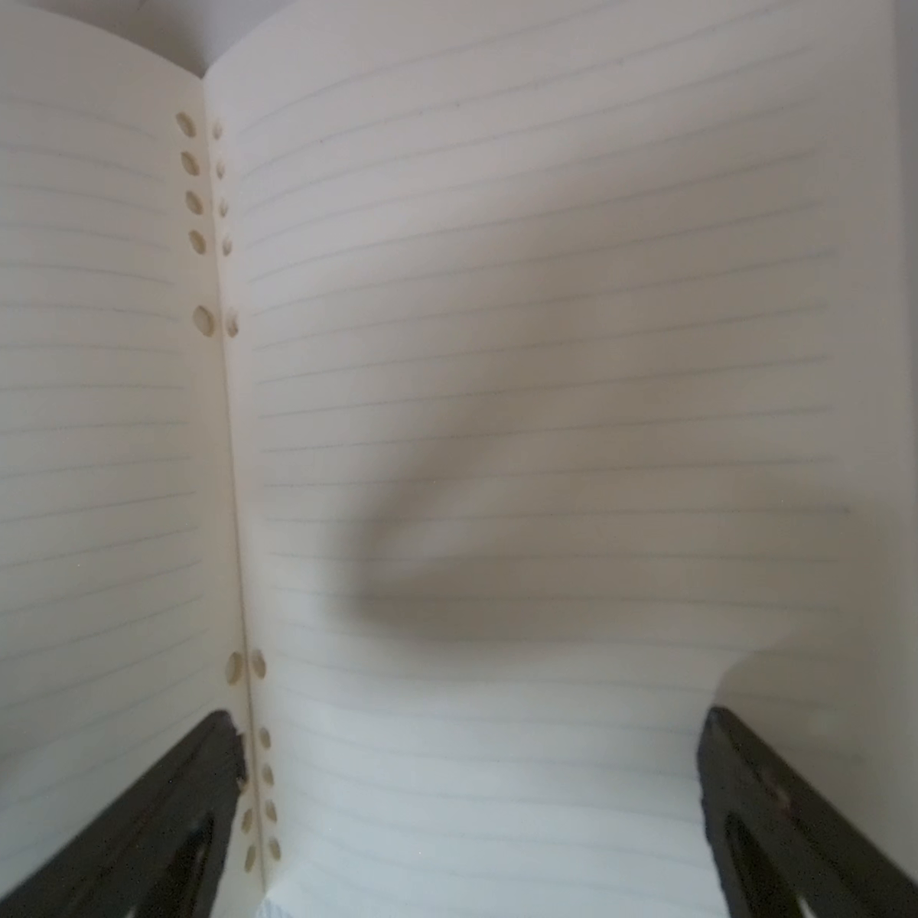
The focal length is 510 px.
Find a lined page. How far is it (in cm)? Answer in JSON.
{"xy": [562, 269], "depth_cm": 10.5}
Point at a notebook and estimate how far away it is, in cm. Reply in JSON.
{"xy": [343, 390], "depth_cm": 12.4}
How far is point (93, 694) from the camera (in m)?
0.115
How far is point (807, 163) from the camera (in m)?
0.090
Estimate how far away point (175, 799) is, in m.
0.078
